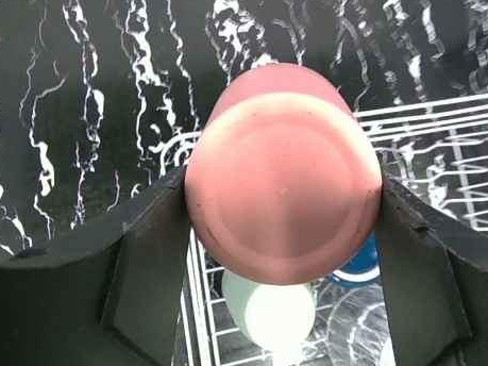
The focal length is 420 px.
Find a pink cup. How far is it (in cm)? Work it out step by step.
Position in the image: (284, 179)
Edges: (201, 136), (374, 220)
Apparent size = sqrt((374 - 201)^2 + (220 - 136)^2) = 192 px
Physical size: about 5.9 cm
Distance = focal length * physical size / apparent size = 420 * 5.9 / 192 = 12.9 cm
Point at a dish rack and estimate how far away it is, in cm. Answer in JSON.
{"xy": [475, 156], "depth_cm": 51.2}
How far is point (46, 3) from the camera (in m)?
0.439
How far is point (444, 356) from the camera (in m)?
0.083
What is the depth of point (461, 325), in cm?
7.5
